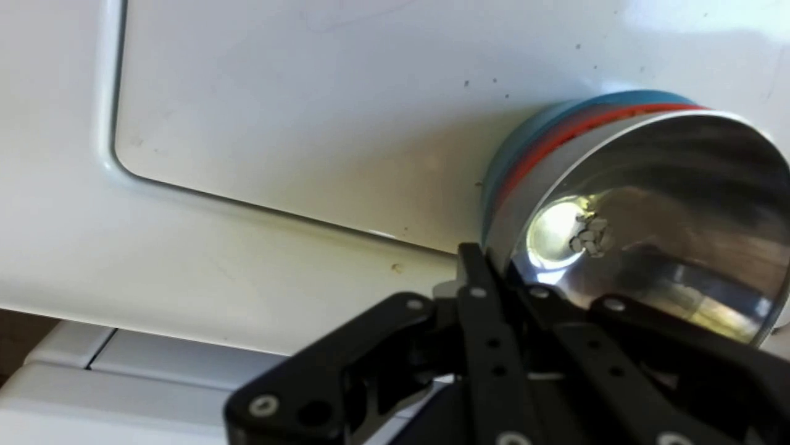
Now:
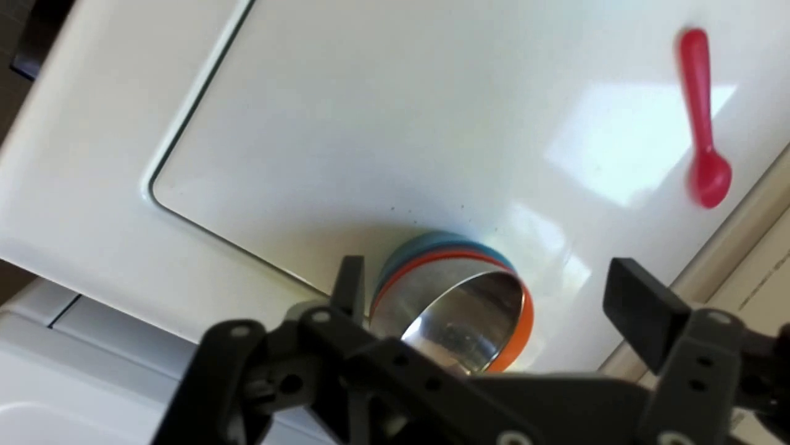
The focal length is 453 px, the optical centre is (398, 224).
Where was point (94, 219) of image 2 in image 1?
[59, 219]
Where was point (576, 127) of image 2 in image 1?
out of view
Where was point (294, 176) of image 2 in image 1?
[303, 75]
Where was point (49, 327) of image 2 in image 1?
[87, 369]
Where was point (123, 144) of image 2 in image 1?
[48, 100]
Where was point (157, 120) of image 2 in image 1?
[78, 46]
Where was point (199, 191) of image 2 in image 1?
[178, 141]
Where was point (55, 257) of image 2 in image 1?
[34, 284]
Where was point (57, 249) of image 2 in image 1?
[32, 273]
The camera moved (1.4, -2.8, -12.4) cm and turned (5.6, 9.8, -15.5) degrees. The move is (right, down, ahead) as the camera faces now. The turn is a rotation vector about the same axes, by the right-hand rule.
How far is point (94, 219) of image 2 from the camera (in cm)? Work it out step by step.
In image 1: (59, 219)
Lens distortion: small
With the camera's turn undone = (59, 219) rotated by (-5.6, -9.8, 15.5) degrees = (-67, 149)
Parallax in x = -67 − 94 = -161 px
Pixels from centre = -67 − 398 = -465 px
Depth = (focal length × move right − pixels from centre × move ahead) ÷ parallax = (453 × 1.4 − (-465) × (-12.4)) ÷ (-161) = (634.2 − 5766) ÷ (-161) = -5131.8 ÷ (-161) = 31.9 cm
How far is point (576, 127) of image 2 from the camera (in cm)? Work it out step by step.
In image 1: out of view, so can't triangulate
Depth ≈ 35.6 cm
